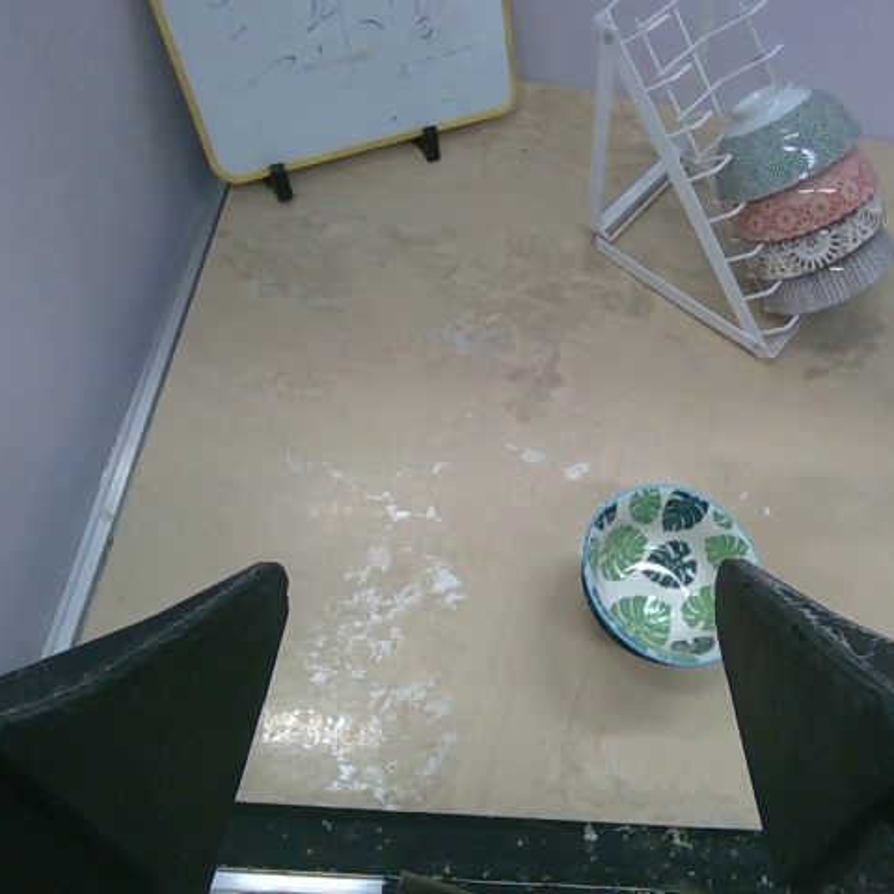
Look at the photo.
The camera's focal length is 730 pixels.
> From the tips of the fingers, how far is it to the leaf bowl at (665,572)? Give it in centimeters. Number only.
38.6
